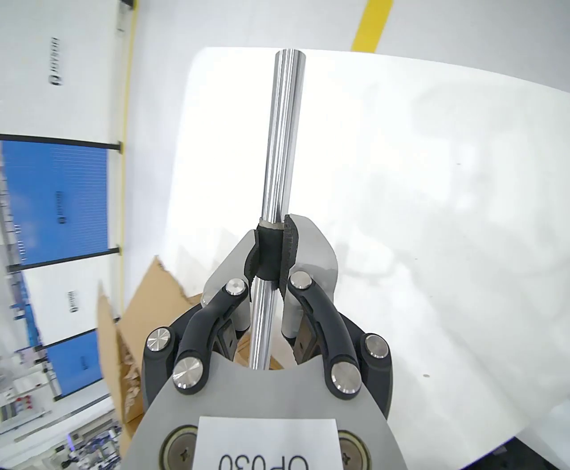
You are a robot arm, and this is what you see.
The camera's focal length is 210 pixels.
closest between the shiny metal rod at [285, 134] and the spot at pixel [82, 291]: shiny metal rod at [285, 134]
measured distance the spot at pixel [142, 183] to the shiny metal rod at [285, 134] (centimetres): 243.6
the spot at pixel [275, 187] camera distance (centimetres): 11.1
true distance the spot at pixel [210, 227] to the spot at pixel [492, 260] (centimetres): 38.4
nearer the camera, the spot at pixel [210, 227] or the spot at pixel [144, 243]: spot at pixel [210, 227]
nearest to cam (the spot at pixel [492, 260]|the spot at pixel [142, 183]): spot at pixel [492, 260]
